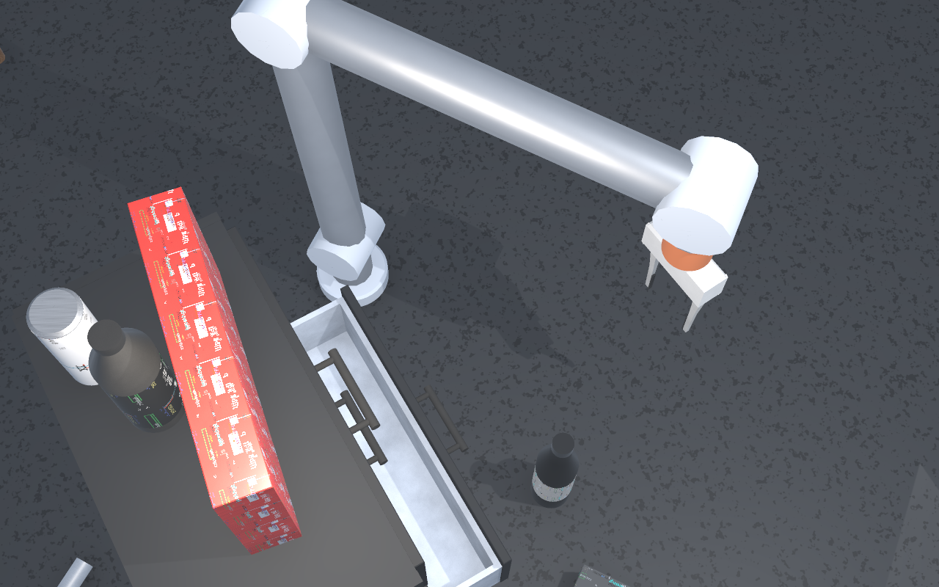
(1) Report the depth value at the bottle near (554, 472). No need to be exact. Don't use digits.
Solution: One hundred fifty-two centimetres
(2) The point at (230, 363) is how far from the camera? No need to be exact. Don't use digits.
Solution: Ninety-six centimetres
(3) Distance of the point at (561, 499) from the lens? No need to be exact. Don't use digits.
Solution: One hundred sixty-two centimetres
